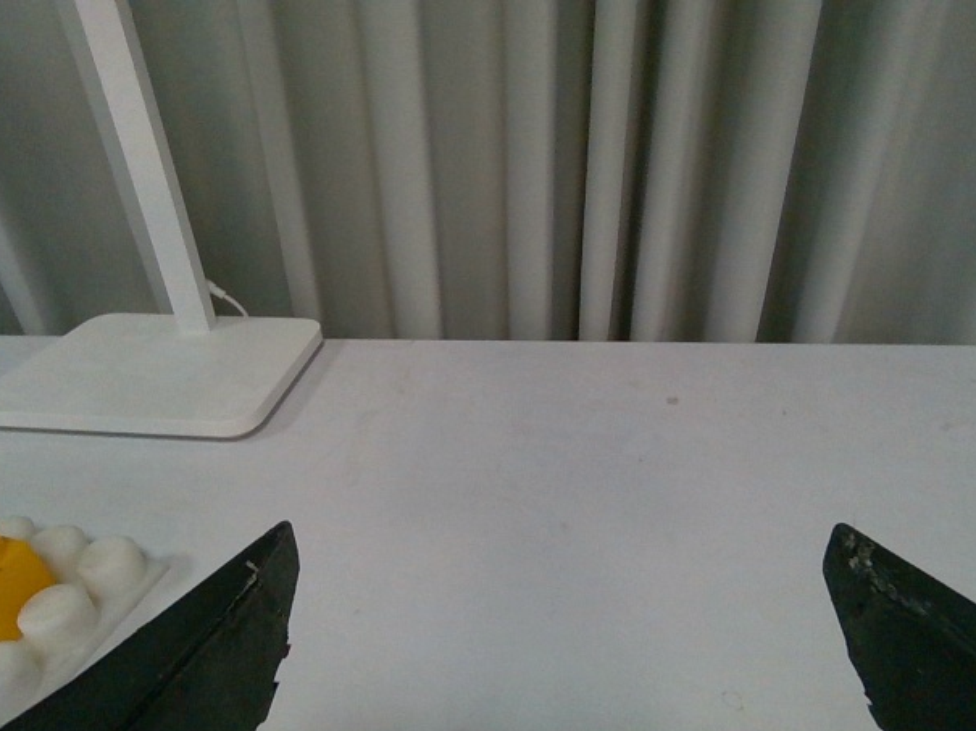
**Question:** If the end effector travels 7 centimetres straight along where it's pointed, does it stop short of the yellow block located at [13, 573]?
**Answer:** yes

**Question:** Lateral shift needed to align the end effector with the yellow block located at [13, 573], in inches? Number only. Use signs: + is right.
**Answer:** -8.2

